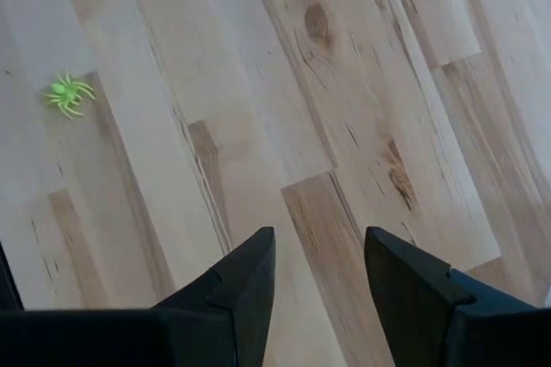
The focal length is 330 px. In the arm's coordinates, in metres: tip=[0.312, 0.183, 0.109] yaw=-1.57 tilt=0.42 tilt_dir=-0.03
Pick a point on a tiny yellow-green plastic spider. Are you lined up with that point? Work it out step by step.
Tiny yellow-green plastic spider: at (66, 88)
Going straight down, the gripper lands at: (308, 221)
Error right in the image ≈ -0.165 m
Error up in the image ≈ 0.090 m
Image right, in the arm's axes = (cos(yaw), sin(yaw)) = (cos(-1.57), sin(-1.57)) = (0.001, -1.000)
Image up, in the arm's axes = (-sin(yaw), cos(yaw)) = (1.000, 0.001)
Move = error right × image right + error up × image up = -0.165 × (0.001, -1.000) + 0.090 × (1.000, 0.001) = (0.090, 0.165) m
Target = tip + move = (0.312, 0.183) + (0.090, 0.165) = (0.402, 0.348) m
Length of the move = √(0.090² + 0.165²) = 0.188 m
Lined up (within 0.02 m)? 0.188 ≥ 0.02, so no
